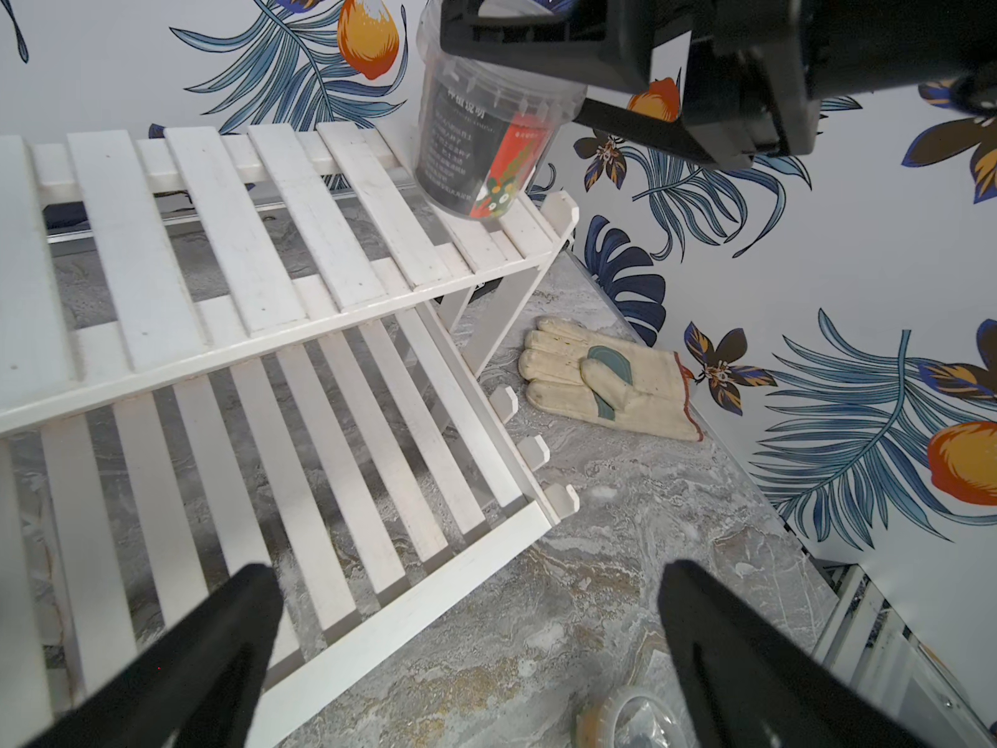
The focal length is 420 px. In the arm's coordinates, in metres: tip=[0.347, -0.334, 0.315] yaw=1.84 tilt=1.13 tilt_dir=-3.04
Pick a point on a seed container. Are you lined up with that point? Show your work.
Seed container: at (483, 142)
Going straight down, the gripper lands at: (370, 638)
Gap right in the picture ~ 0.001 m
Gap up in the picture ~ 0.152 m
Picture right, in the arm's axes = (cos(yaw), sin(yaw)) = (cos(1.84), sin(1.84)) = (-0.266, 0.964)
Picture up, in the arm's axes = (-sin(yaw), cos(yaw)) = (-0.964, -0.266)
Move = gap right * picture right + gap up * picture up = 0.001 * (-0.266, 0.964) + 0.152 * (-0.964, -0.266) = (-0.147, -0.039) m
New position = tip + move = (0.347, -0.334) + (-0.147, -0.039) = (0.200, -0.373) m
Length of the move = sqrt((-0.147)**2 + (-0.039)**2) = 0.152 m
Lined up (within 0.02 m)? 0.152 >= 0.02, so no
